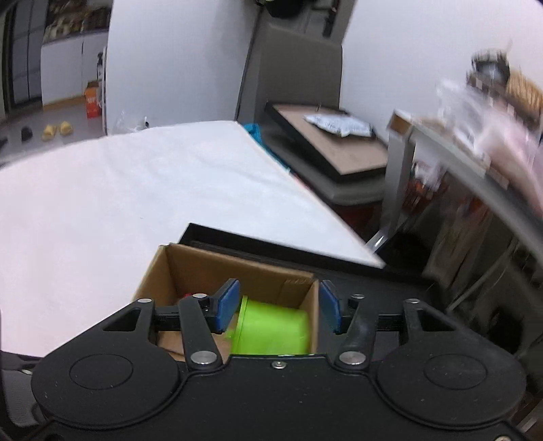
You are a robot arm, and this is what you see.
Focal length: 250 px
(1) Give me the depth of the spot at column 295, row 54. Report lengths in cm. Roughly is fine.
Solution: 71cm
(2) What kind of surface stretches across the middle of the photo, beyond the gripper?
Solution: It is a plain white tabletop with a dark edge.
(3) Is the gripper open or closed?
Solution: The gripper is open, with a gap between its two blue-tipped fingers.
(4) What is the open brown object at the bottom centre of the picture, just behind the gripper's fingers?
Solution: A cardboard box
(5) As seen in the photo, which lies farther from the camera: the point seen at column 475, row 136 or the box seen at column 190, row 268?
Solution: The point seen at column 475, row 136
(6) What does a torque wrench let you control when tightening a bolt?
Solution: It lets you control how much twisting force is applied to the bolt.
